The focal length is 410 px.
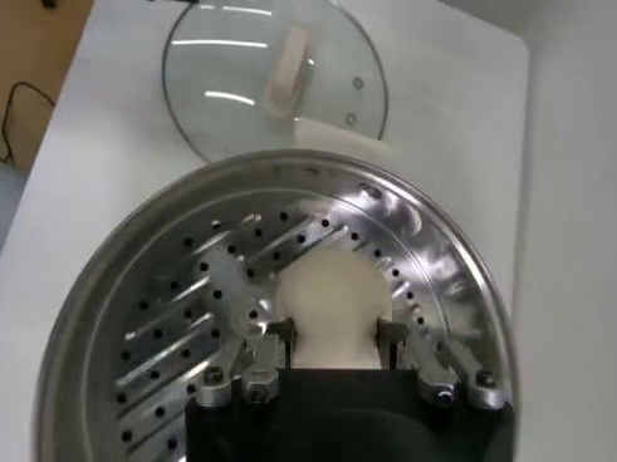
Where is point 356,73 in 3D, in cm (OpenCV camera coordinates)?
(6.2, -20.4, 53.2)

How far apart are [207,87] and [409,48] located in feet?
0.929

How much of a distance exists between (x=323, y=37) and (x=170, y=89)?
20.8 cm

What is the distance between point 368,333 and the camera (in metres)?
0.220

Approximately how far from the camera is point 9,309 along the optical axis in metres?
0.401

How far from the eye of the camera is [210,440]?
0.125 m

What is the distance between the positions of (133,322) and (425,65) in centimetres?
49.7

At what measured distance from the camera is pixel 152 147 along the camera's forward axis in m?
0.461

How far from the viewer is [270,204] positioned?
31.9 cm

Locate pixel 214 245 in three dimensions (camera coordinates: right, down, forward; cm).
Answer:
(-7.1, 1.1, 31.0)

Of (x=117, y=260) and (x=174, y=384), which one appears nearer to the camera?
(x=117, y=260)

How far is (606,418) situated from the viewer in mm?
388

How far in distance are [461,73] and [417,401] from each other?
1.818ft

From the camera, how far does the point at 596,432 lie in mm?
394

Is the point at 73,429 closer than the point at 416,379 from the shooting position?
No

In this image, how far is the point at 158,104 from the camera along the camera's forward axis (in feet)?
1.545

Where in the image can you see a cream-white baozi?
(331, 294)

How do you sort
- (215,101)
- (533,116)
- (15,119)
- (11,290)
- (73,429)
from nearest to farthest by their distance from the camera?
(73,429), (11,290), (215,101), (533,116), (15,119)
